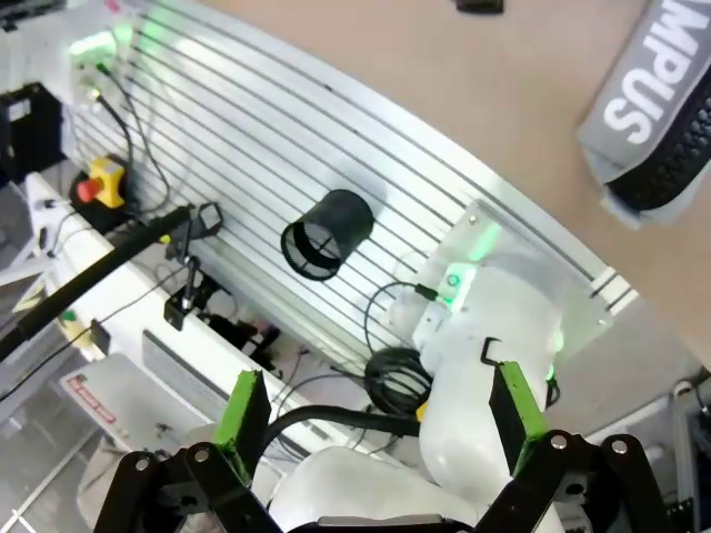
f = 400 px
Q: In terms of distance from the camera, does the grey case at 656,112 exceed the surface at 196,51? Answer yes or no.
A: No
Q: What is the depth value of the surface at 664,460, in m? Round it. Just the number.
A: 1.40
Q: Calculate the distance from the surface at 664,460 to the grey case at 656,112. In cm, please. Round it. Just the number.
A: 206
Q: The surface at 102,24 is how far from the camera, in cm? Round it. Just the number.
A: 49
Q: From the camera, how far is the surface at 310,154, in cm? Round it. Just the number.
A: 51
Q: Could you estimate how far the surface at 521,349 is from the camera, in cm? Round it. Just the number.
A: 37
